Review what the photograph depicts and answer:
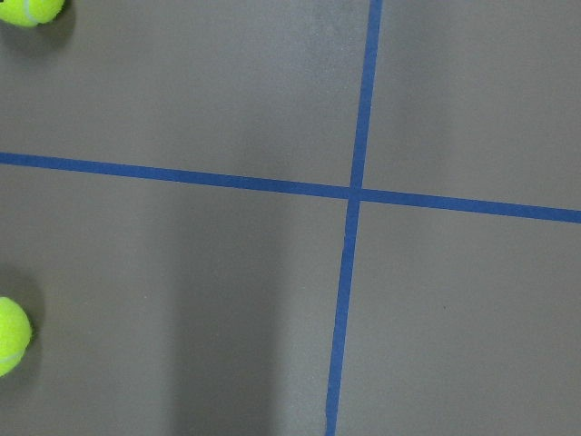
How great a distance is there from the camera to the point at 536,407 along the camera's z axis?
0.342 meters

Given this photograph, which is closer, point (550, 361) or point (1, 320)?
point (1, 320)

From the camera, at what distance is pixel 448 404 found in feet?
1.133

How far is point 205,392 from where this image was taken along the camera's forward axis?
35.5 cm

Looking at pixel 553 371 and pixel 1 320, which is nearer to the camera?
pixel 1 320

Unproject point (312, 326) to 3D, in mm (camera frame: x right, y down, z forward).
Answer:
(18, 92, 351)

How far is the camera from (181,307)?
0.357 meters

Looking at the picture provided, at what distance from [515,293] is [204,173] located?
277 mm

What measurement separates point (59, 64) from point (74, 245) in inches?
6.26

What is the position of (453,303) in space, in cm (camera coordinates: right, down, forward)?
(13.4, 7.2, 34.6)

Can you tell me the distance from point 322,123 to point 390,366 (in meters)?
0.210

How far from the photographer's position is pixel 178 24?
14.15 inches

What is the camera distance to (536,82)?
0.343 m

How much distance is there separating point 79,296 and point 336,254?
224mm

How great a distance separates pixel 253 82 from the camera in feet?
1.166

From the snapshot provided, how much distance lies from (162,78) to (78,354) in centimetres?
24.8

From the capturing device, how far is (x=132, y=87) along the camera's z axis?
36.1 centimetres

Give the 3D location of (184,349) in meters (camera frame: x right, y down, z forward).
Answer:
(-0.090, 0.113, 0.356)

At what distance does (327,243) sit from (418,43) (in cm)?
18.4

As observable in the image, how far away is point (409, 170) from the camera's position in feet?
1.142
